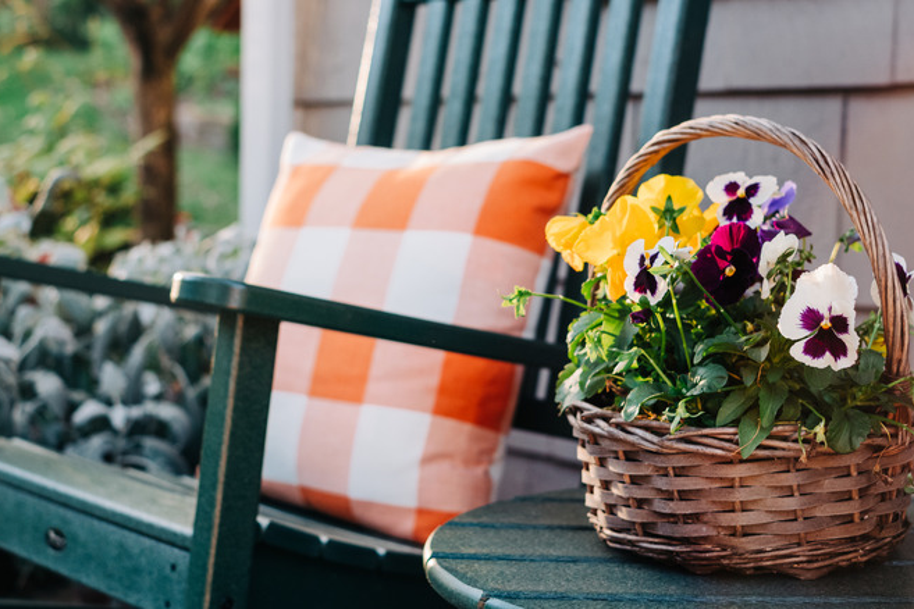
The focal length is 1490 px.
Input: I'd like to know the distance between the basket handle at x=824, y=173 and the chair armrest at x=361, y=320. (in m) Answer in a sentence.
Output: Measured point to point, the basket handle at x=824, y=173 and the chair armrest at x=361, y=320 are 0.44 m apart.
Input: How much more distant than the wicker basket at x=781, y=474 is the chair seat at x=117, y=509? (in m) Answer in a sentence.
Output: The front-to-back separation from the wicker basket at x=781, y=474 back to the chair seat at x=117, y=509 is 0.37 m.
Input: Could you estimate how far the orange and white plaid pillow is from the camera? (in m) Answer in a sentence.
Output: The orange and white plaid pillow has a depth from the camera of 1.64 m.
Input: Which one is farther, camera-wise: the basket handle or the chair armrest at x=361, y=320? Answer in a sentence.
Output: Out of the basket handle and the chair armrest at x=361, y=320, the one further from the camera is the chair armrest.
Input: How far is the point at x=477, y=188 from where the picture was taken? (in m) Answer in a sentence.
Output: The z-distance from the camera to the point at x=477, y=188 is 1.65 m.
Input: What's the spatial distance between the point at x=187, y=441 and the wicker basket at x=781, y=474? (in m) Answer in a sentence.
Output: The distance separating the point at x=187, y=441 and the wicker basket at x=781, y=474 is roughly 1.12 m.
